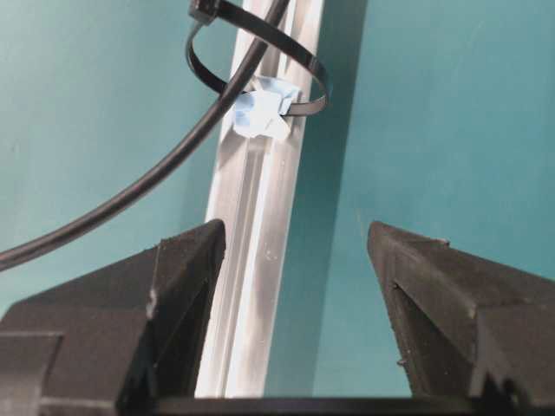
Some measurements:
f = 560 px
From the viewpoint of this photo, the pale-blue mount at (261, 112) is 0.198 metres away.
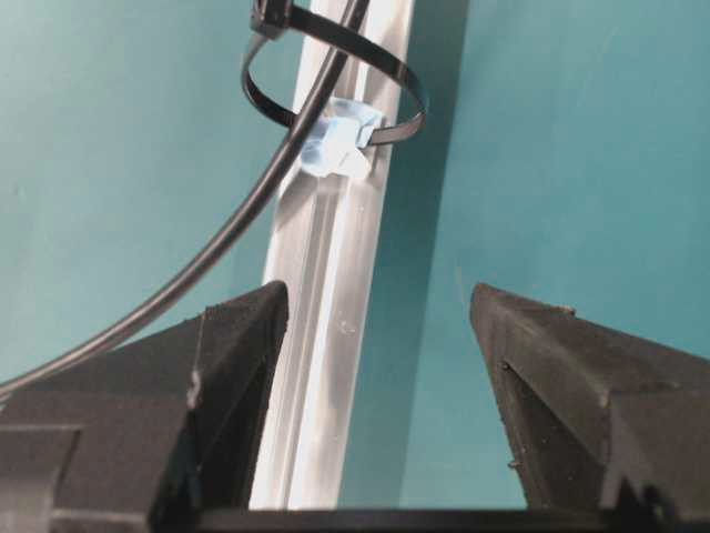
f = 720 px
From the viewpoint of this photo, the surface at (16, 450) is 0.069 metres away.
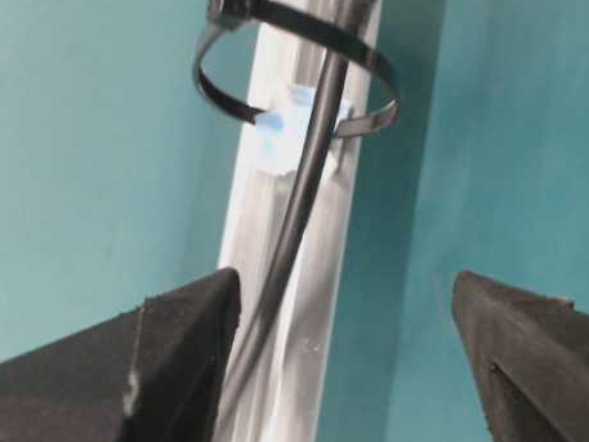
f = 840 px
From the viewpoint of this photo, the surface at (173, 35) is 0.239 metres away.
